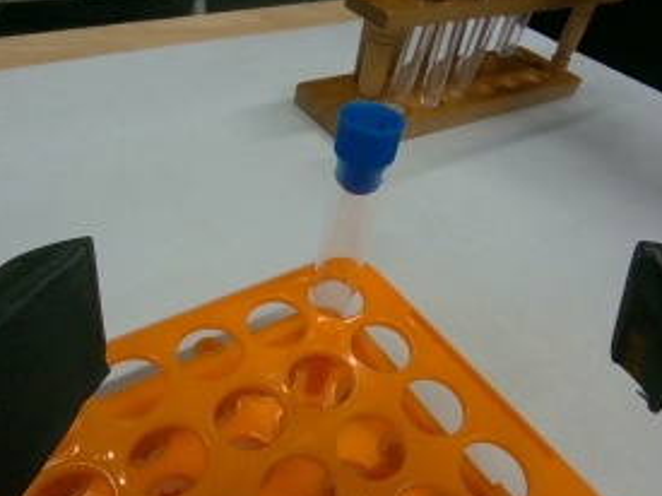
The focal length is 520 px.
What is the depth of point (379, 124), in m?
0.13
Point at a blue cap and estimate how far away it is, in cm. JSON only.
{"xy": [369, 126], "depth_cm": 12.4}
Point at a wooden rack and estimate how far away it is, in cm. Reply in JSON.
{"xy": [523, 80], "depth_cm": 41.1}
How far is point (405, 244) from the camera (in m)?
0.27
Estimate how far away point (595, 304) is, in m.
0.26
